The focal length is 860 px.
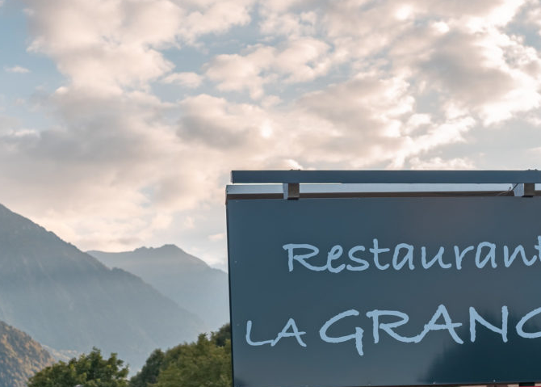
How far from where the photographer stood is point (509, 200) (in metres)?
13.8

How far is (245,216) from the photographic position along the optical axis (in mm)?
13040

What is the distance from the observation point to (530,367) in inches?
524

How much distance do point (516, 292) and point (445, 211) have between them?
5.45 feet

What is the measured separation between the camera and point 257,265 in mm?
12943

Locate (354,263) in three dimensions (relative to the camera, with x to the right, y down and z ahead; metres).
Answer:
(1.28, 1.08, 13.22)

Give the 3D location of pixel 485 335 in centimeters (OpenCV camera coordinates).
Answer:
(330, 218, 1330)

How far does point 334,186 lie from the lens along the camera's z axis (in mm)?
13395

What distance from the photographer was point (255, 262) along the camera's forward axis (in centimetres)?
1295

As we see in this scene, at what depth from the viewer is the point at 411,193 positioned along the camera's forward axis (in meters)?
13.7

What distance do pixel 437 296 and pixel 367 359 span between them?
1.47 meters

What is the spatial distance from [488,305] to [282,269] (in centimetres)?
326

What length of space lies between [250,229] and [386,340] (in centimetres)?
266

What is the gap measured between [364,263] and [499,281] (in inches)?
84.5

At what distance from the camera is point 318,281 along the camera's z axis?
42.7ft

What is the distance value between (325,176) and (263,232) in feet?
4.28

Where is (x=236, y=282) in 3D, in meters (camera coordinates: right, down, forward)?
(-0.52, 1.33, 12.83)

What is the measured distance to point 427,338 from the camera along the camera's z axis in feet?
43.2
